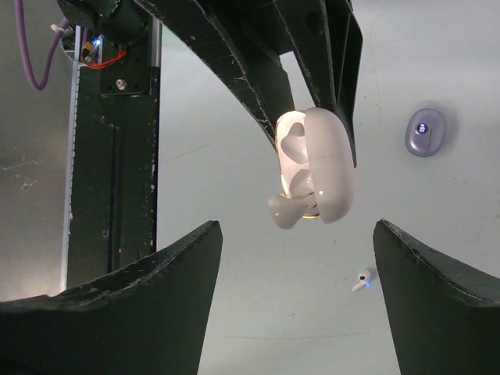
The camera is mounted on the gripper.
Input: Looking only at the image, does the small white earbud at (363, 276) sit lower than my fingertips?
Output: Yes.
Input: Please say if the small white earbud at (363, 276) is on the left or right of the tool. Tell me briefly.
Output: To center on the small white earbud at (363, 276), the arm must translate right.
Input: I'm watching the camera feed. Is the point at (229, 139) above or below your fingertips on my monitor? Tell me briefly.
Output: The point at (229, 139) appears above the fingertips in the image.
